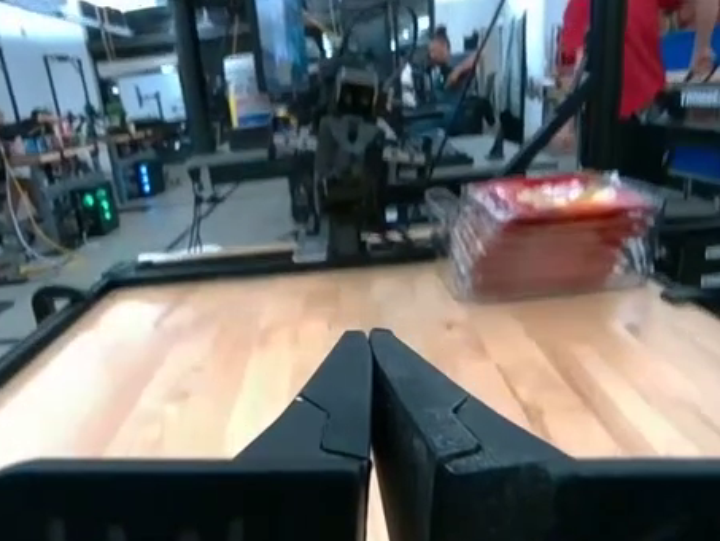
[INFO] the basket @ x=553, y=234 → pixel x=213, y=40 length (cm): 92.2
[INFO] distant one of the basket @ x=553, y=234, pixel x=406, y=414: basket @ x=553, y=234
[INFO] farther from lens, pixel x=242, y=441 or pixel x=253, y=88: pixel x=253, y=88
